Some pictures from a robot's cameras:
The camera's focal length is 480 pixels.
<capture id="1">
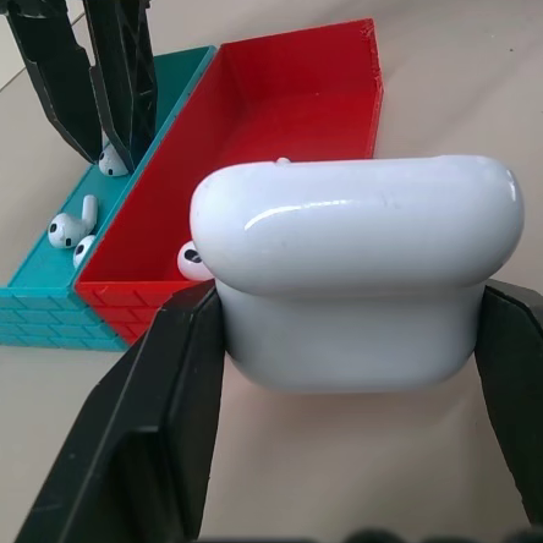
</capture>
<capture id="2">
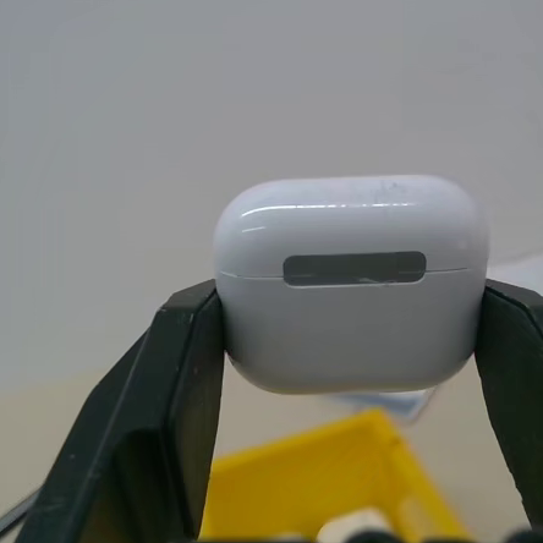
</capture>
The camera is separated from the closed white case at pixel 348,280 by 85mm.
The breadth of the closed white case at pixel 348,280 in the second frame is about 47mm.
